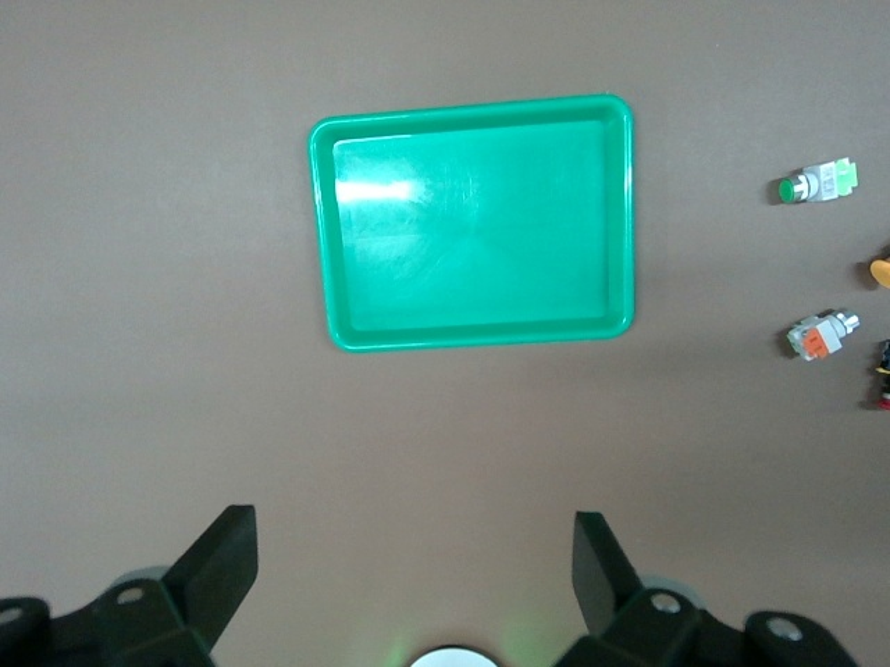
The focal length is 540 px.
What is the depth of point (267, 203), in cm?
60.0
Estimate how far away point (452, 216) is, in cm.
59.3
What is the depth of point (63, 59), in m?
0.575
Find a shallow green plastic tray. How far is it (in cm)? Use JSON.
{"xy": [477, 223], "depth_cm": 59.3}
